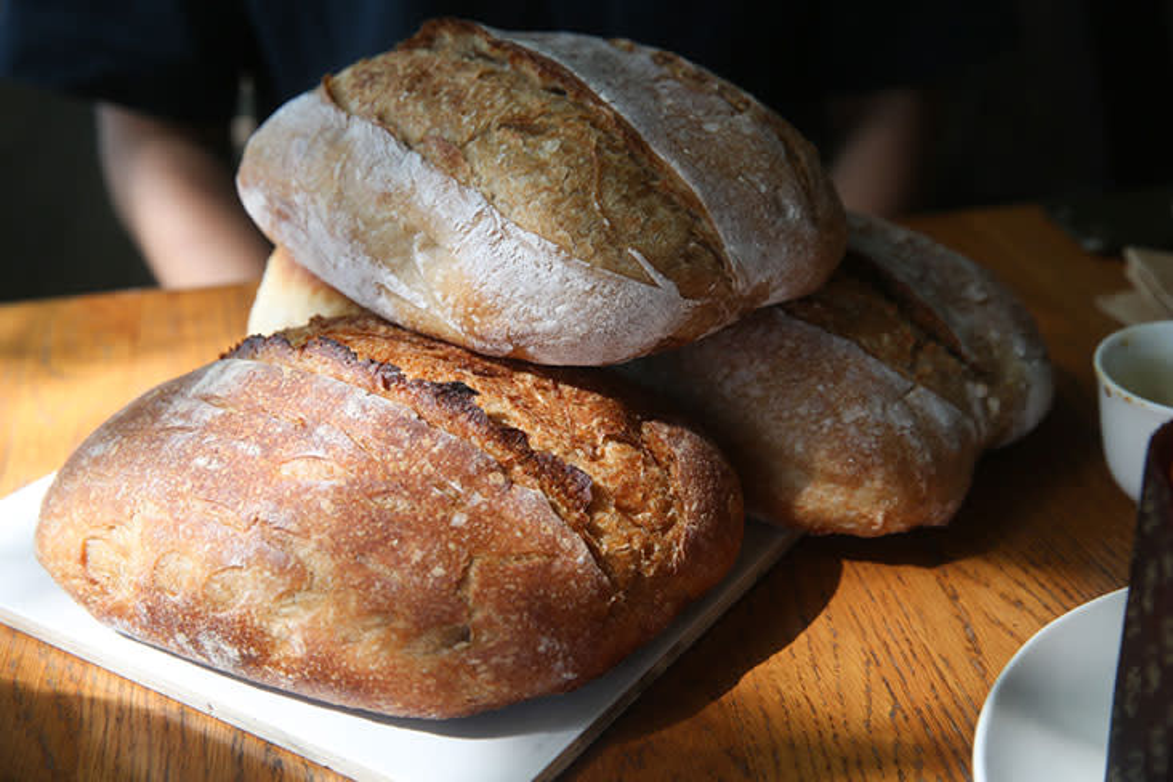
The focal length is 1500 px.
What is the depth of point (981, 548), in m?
0.634
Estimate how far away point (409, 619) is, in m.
0.518
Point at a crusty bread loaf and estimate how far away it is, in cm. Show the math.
Position in the image: (388, 519)
Endpoints: (42, 510), (739, 534)
Span in pixels = sqrt((739 - 42)^2 + (534 - 510)^2) = 697 px
Actual span: about 25.2 cm
Distance from the camera = focal length * actual span / span in pixels = 1500 * 25.2 / 697 = 54.2 cm
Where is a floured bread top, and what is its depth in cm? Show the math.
Position in the image: (545, 193)
Endpoints: (242, 164), (843, 226)
Span in pixels = sqrt((843 - 242)^2 + (226 - 164)^2) = 604 px
Actual span: about 23.8 cm
Distance from the camera = focal length * actual span / span in pixels = 1500 * 23.8 / 604 = 59.1 cm
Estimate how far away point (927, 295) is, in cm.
66.8
